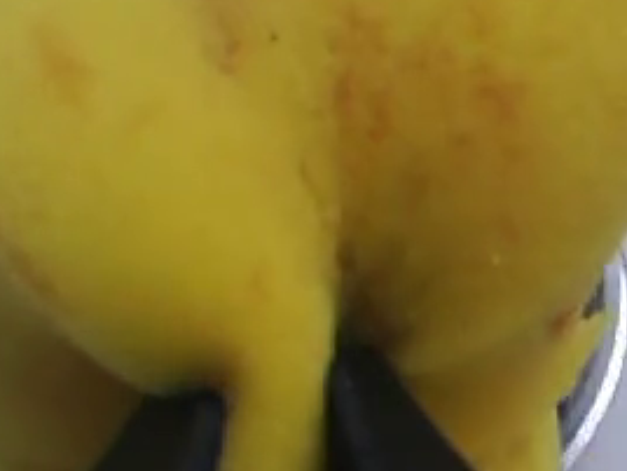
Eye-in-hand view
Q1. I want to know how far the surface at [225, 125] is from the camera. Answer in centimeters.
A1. It's roughly 10.6 cm from the lens.

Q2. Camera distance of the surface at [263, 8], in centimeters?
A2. 11.1 cm or so.

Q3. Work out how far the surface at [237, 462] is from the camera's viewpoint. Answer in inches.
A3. Looks like 4.0 in.

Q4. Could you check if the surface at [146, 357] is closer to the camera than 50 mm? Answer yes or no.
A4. No.

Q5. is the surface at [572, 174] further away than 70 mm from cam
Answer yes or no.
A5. Yes.

